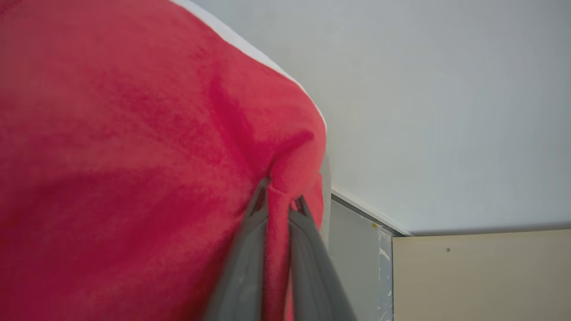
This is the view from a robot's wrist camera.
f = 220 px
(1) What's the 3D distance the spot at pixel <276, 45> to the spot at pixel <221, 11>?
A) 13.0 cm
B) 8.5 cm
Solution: B) 8.5 cm
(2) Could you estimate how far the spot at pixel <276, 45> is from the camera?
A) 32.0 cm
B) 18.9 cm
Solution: A) 32.0 cm
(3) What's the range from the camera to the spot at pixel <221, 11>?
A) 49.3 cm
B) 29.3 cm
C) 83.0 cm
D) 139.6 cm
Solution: B) 29.3 cm
